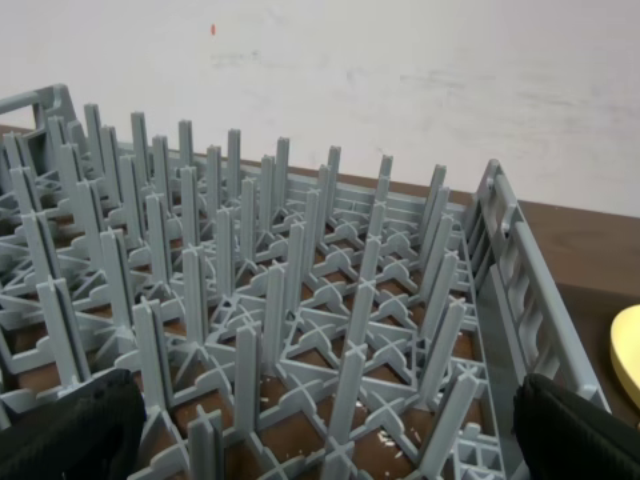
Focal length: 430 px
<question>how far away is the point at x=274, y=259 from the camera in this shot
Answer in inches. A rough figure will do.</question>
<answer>16</answer>
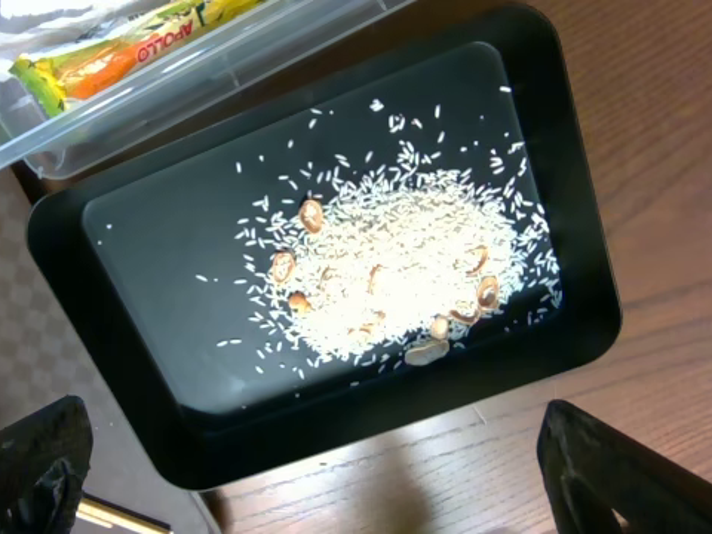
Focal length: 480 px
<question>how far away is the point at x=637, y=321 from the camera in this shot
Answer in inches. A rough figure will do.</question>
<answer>12</answer>
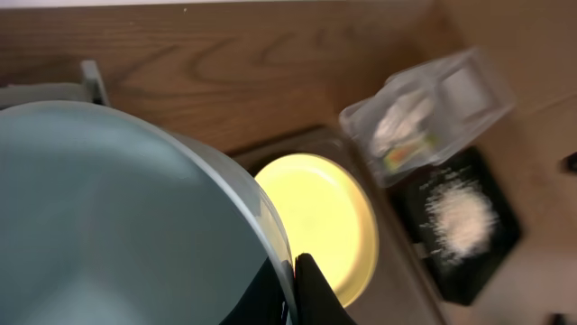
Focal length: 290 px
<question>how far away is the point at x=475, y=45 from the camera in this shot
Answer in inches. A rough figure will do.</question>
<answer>32</answer>
